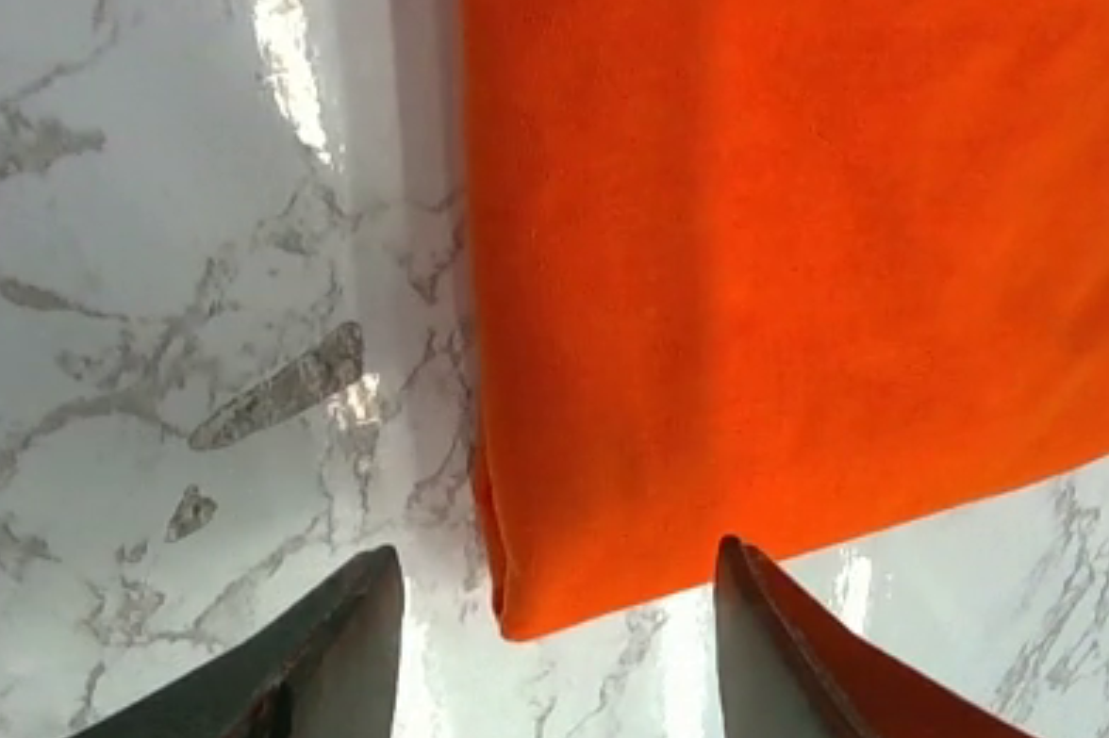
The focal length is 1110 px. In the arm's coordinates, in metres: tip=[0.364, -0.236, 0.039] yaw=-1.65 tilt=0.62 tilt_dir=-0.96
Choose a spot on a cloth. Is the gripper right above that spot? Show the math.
Cloth: pixel (954, 111)
Spot straight below the gripper: (515, 533)
Error right in the image: about 0.079 m
Error up in the image: about 0.050 m
Image right, in the arm's axes = (cos(yaw), sin(yaw)) = (cos(-1.65), sin(-1.65)) = (-0.079, -0.997)
Image up, in the arm's axes = (-sin(yaw), cos(yaw)) = (0.997, -0.079)
Move = error right * image right + error up * image up = 0.079 * (-0.079, -0.997) + 0.050 * (0.997, -0.079) = (0.044, -0.083) m
New position = tip + move = (0.364, -0.236) + (0.044, -0.083) = (0.408, -0.319) m
Length of the move = sqrt(0.044^2 + (-0.083)^2) = 0.094 m
Lined up (within 0.02 m)? 0.094 >= 0.02, so no
